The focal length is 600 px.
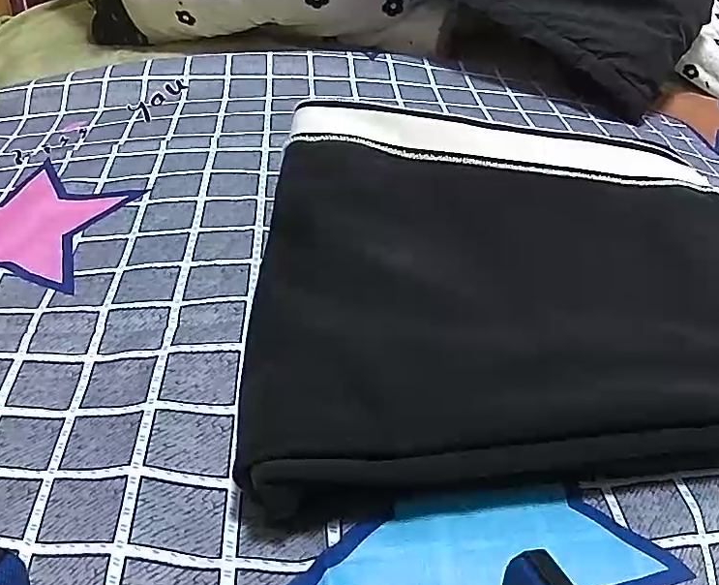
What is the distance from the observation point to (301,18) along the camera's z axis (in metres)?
0.662

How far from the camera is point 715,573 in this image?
0.690 ft

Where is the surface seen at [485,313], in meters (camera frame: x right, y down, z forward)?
(0.060, 0.009, 0.279)

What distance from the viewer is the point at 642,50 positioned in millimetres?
581

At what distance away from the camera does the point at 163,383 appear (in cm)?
27.4

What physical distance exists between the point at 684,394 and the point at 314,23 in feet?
1.957

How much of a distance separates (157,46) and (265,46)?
15.3cm

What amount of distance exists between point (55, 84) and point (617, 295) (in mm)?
562

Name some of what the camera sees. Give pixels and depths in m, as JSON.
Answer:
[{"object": "bed", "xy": [103, 413], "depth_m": 0.258}]

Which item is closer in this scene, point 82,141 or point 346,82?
point 82,141

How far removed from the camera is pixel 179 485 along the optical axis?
22.9 centimetres

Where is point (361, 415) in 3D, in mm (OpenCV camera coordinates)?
(1, 47, 225)

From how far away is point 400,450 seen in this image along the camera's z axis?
214mm

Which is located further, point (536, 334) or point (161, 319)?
point (161, 319)

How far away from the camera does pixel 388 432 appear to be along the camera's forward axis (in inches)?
8.64

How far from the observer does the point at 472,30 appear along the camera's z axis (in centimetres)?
67.6

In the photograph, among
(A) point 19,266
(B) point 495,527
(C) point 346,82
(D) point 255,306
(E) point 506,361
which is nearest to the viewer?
(B) point 495,527

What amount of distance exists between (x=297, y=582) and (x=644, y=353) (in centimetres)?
18.9
